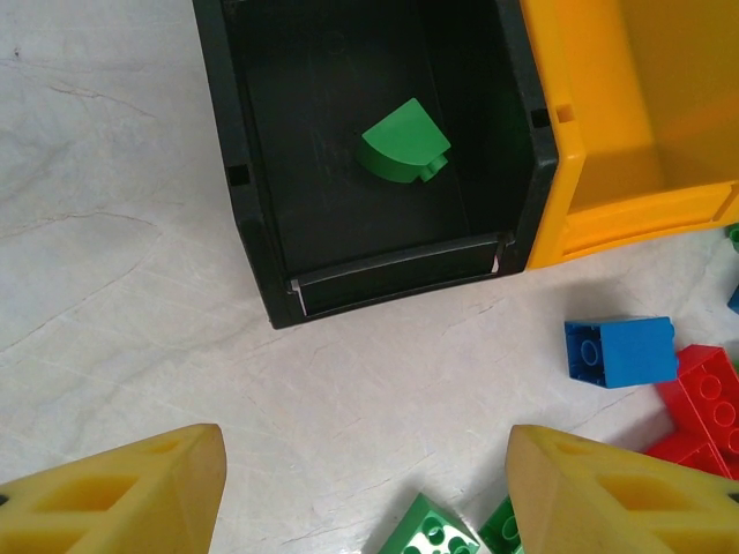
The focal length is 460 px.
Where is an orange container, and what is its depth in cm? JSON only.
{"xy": [640, 74], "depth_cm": 25.8}
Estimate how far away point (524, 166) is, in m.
0.176
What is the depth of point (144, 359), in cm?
22.0
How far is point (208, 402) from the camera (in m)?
0.222
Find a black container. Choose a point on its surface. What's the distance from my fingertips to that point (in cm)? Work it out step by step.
Where the fingertips would meet: at (366, 449), depth ≈ 9.3 cm
Black container: at (306, 74), depth ≈ 23.5 cm
Ahead = object depth − fingertip depth = 23.5 − 9.3 = 14.2 cm
Right of the fingertips ≈ -3.0 cm
Down from the fingertips ≈ -14.2 cm
Total distance = √(ahead² + right² + down²) = √(14.2² + (-3.0)² + (-14.2)²) = 20.3 cm
